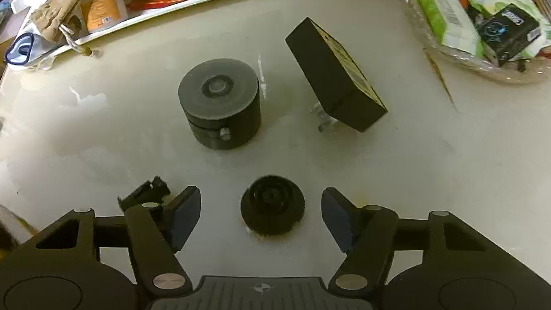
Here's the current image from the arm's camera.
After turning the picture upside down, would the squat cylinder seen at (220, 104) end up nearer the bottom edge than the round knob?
Yes.
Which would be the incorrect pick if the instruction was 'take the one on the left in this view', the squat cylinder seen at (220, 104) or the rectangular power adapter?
The rectangular power adapter.
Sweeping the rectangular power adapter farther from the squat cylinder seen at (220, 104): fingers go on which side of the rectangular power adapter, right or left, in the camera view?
Left.
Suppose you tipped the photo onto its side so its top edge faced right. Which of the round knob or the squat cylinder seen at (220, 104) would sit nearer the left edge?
The round knob.
